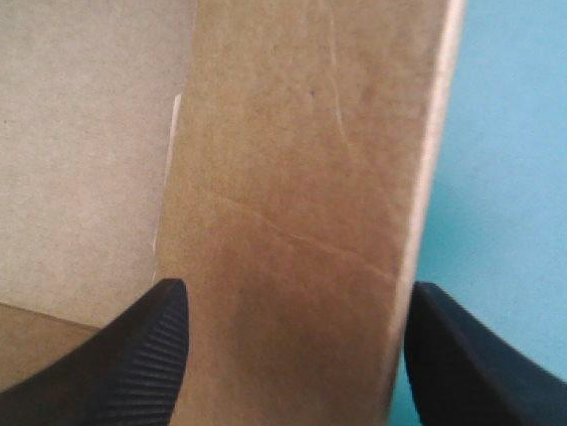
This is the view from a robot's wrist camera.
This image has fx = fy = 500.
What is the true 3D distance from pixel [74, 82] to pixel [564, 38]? 20 cm
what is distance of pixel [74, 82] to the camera 22 cm
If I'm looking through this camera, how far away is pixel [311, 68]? 12 cm
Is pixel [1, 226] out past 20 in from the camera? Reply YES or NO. NO
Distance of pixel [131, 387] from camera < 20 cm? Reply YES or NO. YES
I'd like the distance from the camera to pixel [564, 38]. 19 cm
